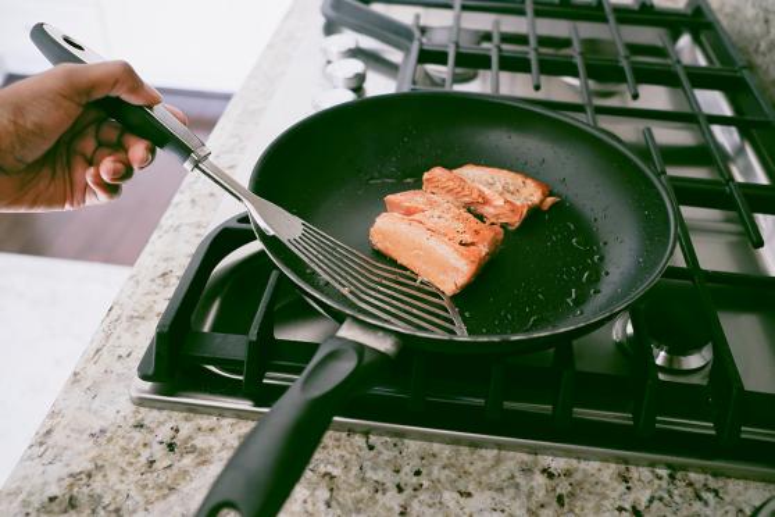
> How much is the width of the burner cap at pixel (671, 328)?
The span of the burner cap at pixel (671, 328) from edge to edge is 0.050 metres.
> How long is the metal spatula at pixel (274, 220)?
In the real world, the longest dimension of the metal spatula at pixel (274, 220) is about 0.324 metres.
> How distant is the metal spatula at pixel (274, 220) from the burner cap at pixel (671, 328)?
The burner cap at pixel (671, 328) and the metal spatula at pixel (274, 220) sit about 0.245 metres from each other.
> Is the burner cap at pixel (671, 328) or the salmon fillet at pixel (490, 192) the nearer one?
Comparing how far the burner cap at pixel (671, 328) and the salmon fillet at pixel (490, 192) are from the camera, the nearer is the burner cap.
